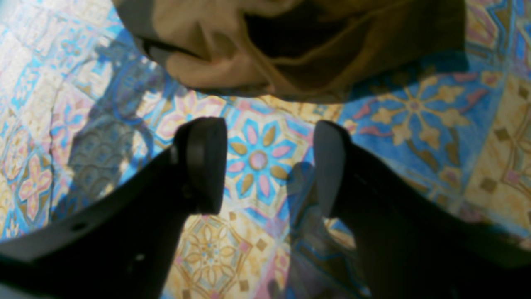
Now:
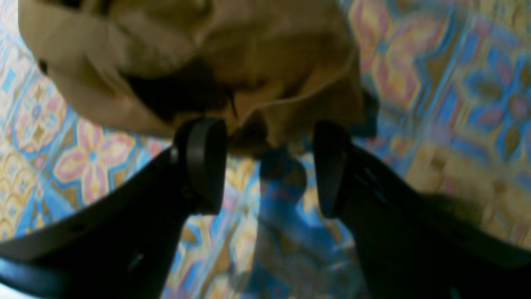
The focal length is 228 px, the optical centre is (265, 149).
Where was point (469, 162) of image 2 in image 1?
out of view
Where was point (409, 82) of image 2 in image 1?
[491, 24]
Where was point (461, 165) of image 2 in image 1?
out of view
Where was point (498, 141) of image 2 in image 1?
out of view
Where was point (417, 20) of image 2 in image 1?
out of view
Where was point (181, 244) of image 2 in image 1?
[277, 182]
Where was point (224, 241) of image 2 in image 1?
[318, 177]
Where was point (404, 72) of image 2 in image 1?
[485, 15]
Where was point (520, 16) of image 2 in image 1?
out of view
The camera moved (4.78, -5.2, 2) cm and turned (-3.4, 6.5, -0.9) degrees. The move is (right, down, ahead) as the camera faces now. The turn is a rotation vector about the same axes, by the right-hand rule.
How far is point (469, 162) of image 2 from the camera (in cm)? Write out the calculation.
In image 1: out of view, so can't triangulate
Depth: about 13.5 cm
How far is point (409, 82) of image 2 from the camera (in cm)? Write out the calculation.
In image 1: (491, 24)
Lens distortion: small
Without the rotation = (491, 24) rotated by (3.4, -6.5, 0.9) degrees = (453, 22)
Shift in y = 22 - 82 = -60 px
Pixels from centre = 22 - 149 = -127 px
Depth = (focal length * move down - pixels from centre * move ahead) / shift = (228 * (-5.2) - (-127) * 2) / (-60) = (-1185.6 - (-254)) / (-60) = -931.6 / (-60) = 15.5 cm
